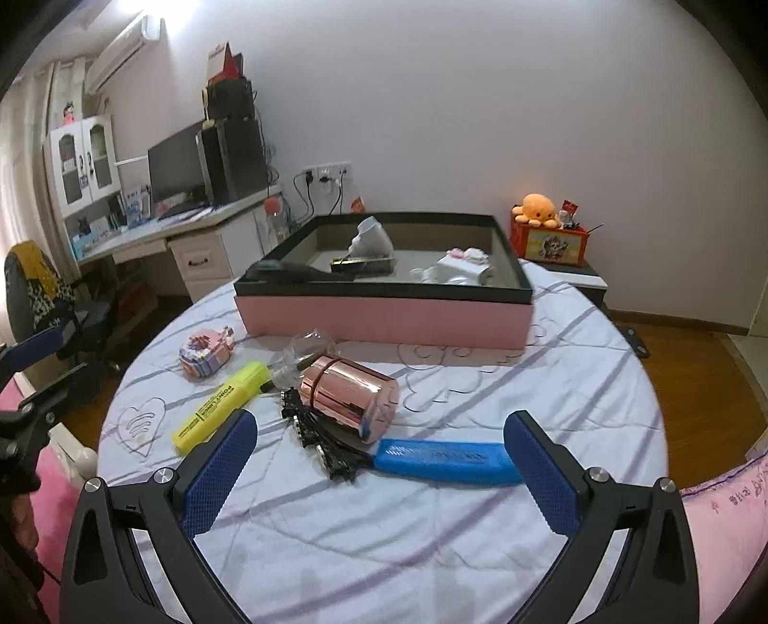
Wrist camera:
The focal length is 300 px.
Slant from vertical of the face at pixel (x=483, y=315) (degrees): 2
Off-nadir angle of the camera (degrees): 57
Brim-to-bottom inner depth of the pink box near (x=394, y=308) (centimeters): 5.1
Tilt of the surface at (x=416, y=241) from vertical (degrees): 23
